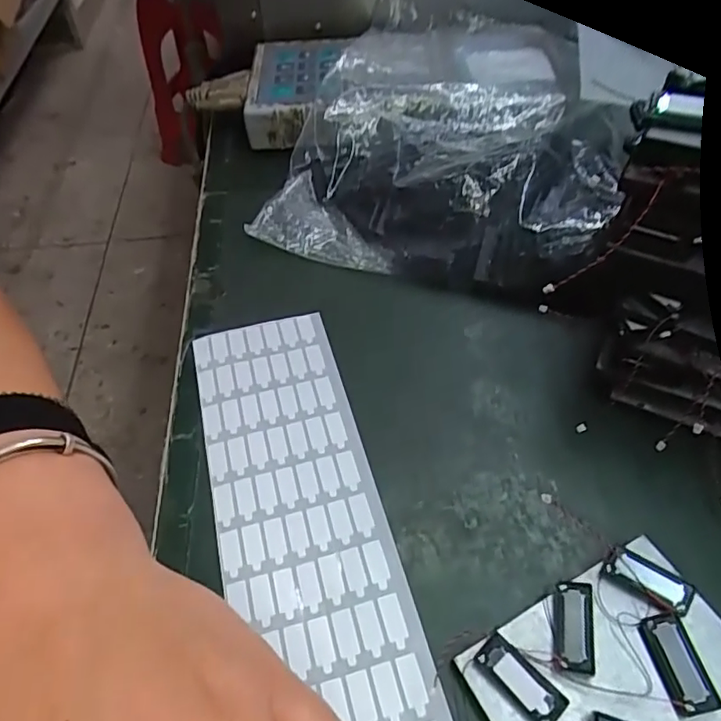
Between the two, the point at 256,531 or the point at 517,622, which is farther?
the point at 256,531

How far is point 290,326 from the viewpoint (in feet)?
0.914

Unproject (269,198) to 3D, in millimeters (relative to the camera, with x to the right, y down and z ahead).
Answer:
(-52, -93, 333)

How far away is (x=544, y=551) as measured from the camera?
20.5 cm

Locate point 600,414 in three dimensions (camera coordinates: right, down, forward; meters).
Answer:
(0.106, 0.024, 0.259)

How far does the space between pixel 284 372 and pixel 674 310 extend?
0.158 meters

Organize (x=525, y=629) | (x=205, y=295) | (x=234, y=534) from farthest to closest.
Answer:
(x=205, y=295) → (x=234, y=534) → (x=525, y=629)

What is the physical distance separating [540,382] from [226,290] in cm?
16.2

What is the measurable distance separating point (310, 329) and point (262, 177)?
0.122 metres

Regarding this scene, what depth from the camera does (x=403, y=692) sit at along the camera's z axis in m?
0.180

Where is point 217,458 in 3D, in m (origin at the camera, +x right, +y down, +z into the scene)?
(-0.058, 0.040, 0.236)

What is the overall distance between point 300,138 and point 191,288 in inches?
4.81

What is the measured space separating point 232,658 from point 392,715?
53 mm

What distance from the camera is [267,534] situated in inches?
8.49

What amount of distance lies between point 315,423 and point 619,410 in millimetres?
132

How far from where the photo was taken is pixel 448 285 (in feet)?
0.925

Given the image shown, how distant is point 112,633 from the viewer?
6.00 inches

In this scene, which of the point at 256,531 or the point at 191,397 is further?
the point at 191,397

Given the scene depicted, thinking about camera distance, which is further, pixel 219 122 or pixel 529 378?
pixel 219 122

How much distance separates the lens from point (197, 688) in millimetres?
148

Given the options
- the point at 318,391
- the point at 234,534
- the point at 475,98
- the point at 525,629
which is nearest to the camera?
the point at 525,629

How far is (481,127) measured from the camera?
33.2 centimetres

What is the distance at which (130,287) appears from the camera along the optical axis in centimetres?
144.7
